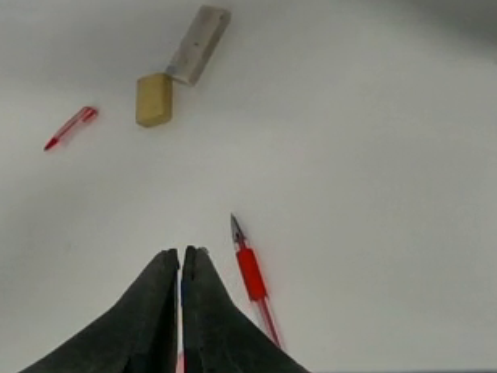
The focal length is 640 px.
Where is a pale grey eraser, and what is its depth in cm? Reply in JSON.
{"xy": [187, 65], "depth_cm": 42.1}
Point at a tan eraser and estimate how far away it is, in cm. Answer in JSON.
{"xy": [155, 88], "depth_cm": 42.8}
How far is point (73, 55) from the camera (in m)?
0.497
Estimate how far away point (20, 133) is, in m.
0.500
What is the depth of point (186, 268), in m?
0.133
